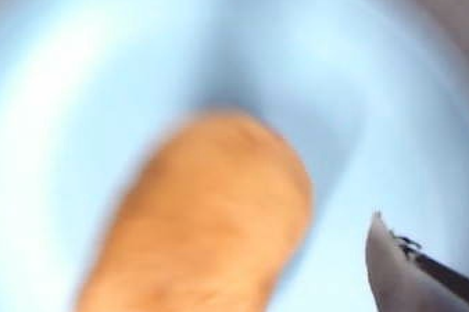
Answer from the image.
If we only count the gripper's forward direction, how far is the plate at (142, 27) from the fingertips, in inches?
Around 3.8 inches forward.
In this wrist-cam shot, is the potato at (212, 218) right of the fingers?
yes
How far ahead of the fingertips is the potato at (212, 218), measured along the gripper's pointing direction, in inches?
The potato at (212, 218): 1.2 inches.
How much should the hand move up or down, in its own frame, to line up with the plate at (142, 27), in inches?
You'd move 1.0 inches up.
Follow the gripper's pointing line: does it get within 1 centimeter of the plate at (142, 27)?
no
